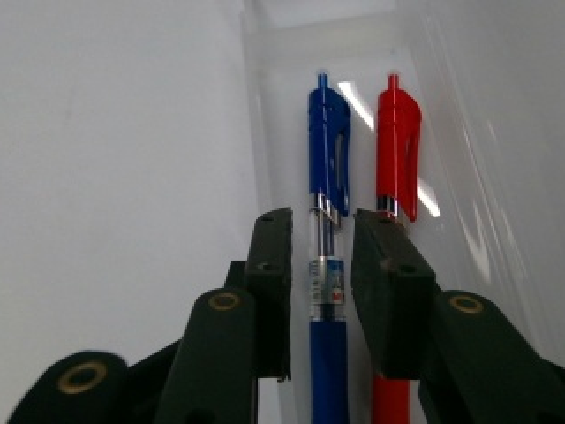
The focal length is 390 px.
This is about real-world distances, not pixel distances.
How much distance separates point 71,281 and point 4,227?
0.131ft

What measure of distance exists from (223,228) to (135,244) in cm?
3.5

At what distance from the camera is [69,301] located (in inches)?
5.61

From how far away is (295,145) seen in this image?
0.502 ft

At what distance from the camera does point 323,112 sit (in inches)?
5.65

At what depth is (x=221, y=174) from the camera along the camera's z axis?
0.501ft

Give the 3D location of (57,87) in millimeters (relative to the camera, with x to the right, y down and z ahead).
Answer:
(-103, -57, 174)

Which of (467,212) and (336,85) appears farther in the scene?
(336,85)

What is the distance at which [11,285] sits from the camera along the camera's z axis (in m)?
0.147

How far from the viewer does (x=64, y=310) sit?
142 mm

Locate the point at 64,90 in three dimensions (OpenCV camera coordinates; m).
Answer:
(-0.099, -0.055, 0.173)

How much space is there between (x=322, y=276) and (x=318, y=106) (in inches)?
2.50

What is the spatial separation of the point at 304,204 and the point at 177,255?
2.02 inches

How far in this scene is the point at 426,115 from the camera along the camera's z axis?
0.496ft

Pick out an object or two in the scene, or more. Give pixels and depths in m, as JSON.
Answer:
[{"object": "red pen", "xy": [398, 151], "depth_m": 0.138}, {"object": "blue pen", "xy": [329, 140], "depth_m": 0.141}]

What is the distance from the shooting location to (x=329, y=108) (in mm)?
144
